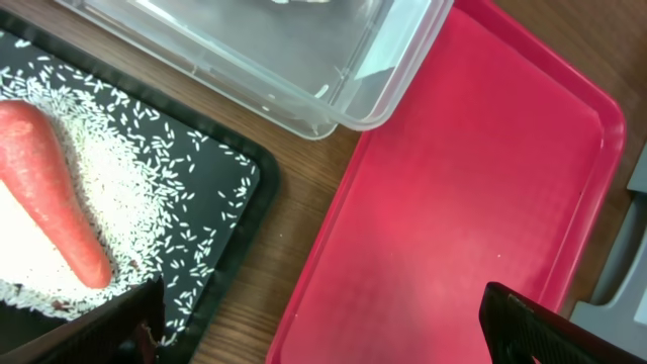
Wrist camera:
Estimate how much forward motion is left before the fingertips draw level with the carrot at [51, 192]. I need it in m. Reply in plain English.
The along-axis distance from the fingertips to the carrot at [51, 192] works out to 0.110 meters.

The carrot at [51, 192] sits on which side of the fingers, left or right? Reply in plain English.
Relative to the gripper, the carrot at [51, 192] is on the left.

